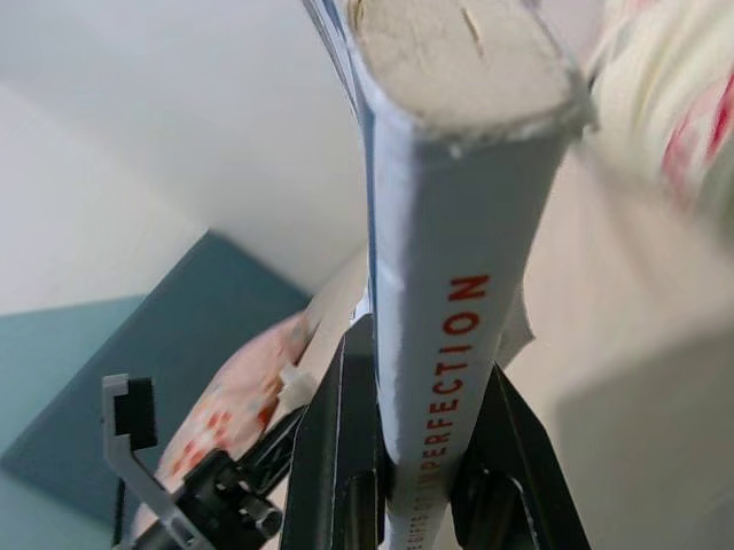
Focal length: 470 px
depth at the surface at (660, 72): 258 millimetres
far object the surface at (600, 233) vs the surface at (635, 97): the surface at (600, 233)
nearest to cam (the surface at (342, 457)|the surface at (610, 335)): the surface at (342, 457)
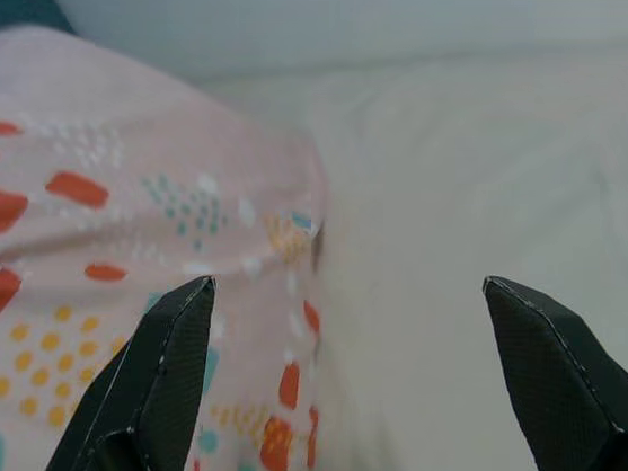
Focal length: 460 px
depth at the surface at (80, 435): 67 millimetres
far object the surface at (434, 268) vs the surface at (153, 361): the surface at (434, 268)
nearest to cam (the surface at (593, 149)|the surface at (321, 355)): the surface at (321, 355)
